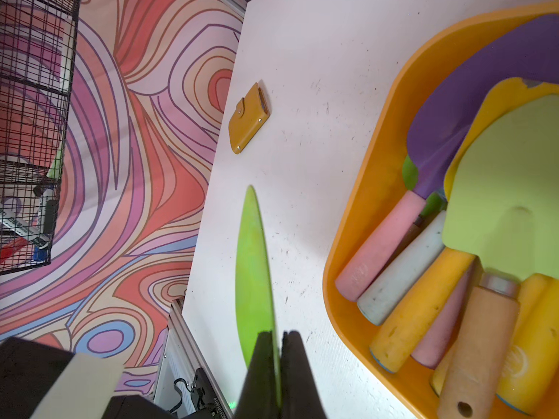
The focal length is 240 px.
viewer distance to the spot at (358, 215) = 228 mm
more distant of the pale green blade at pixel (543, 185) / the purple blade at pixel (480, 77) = the purple blade
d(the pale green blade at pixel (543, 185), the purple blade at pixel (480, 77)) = 76 mm
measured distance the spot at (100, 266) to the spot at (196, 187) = 267 mm
